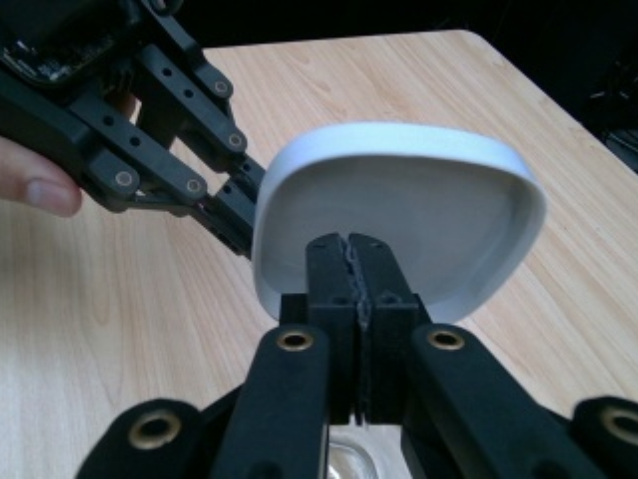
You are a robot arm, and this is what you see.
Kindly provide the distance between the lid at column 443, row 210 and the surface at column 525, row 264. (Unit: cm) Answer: About 25.3 centimeters.
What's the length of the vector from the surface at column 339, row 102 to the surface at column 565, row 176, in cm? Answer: About 21.5 centimeters.
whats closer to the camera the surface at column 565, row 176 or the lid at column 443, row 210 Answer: The lid at column 443, row 210.
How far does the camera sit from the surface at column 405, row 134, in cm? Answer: About 8.6 centimeters.
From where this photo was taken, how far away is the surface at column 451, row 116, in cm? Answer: About 42.0 centimeters.
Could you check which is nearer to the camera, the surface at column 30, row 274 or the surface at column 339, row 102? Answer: The surface at column 30, row 274.
